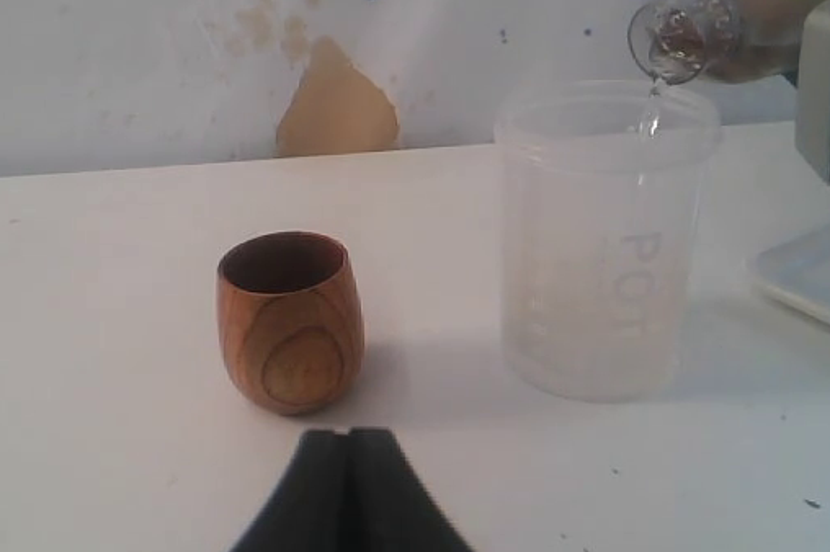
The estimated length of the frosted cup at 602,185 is 16.1 centimeters.
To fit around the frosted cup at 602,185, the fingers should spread 8.5 centimeters.
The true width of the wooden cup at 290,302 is 6.9 centimeters.
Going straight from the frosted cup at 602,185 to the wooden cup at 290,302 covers 14.7 centimeters.
